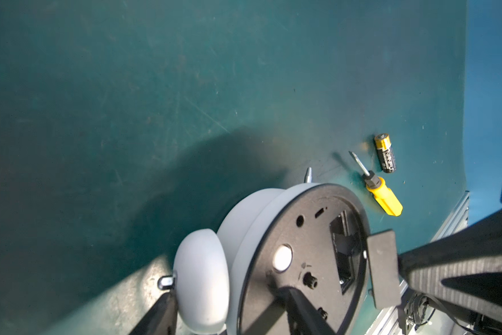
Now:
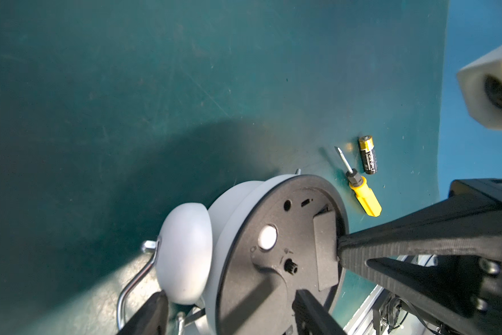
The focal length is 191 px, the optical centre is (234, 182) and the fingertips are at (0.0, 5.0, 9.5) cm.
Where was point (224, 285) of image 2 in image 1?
[243, 310]
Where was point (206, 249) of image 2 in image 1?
[223, 279]
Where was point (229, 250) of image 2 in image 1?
[245, 279]
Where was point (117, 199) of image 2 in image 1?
[134, 236]
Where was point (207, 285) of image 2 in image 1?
[228, 313]
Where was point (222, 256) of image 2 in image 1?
[238, 285]
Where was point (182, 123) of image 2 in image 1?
[191, 153]
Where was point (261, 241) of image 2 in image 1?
[276, 263]
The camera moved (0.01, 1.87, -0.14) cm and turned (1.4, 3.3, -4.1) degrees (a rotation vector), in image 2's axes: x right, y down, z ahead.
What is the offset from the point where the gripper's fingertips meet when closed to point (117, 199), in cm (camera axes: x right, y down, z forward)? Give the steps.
In image 1: (134, 236)
Lens distortion: small
Corrected for the turn = (134, 236) rotated by (-1.4, -3.3, 4.1) degrees = (115, 235)
Shift in y = 235 − 199 = 36 px
Pixels from centre = 235 − 182 = 53 px
Depth = (focal length × move down − pixels from centre × move ahead) / shift = (191 × 1.87 − 53 × (-0.14)) / 36 = (357.17 − (-7.42)) / 36 = 364.59 / 36 = 10.1 cm
Right of the camera = (x − centre x) × depth / focal length = (117 − 234) × 10.1 / 191 = -6.2 cm
Down from the camera = (y − centre y) × depth / focal length = (199 − 182) × 10.1 / 191 = 0.9 cm
Offset = (right, down, depth) − fingertips = (-6.2, 0.9, 10.1) − (0.0, 5.0, 9.5) = (-6.2, -4.1, 0.6) cm
Between the fingers? no
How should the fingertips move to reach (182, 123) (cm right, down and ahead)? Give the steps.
In image 1: (191, 153)
Lens distortion: small
Corrected for the turn = (191, 153) rotated by (-1.4, -3.3, 4.1) degrees = (182, 154)
Shift in y = 154 − 123 = 31 px
Pixels from centre = 154 − 182 = -28 px
Depth = (focal length × move down − pixels from centre × move ahead) / shift = (191 × 1.87 − (-28) × (-0.14)) / 31 = (357.17 − 3.92) / 31 = 353.25 / 31 = 11.4 cm
Right of the camera ≈ -3.1 cm
Down from the camera ≈ -3.3 cm
Offset = (right, down, depth) − fingertips = (-3.1, -3.3, 11.4) − (0.0, 5.0, 9.5) = (-3.1, -8.3, 1.9) cm
Between the fingers? no
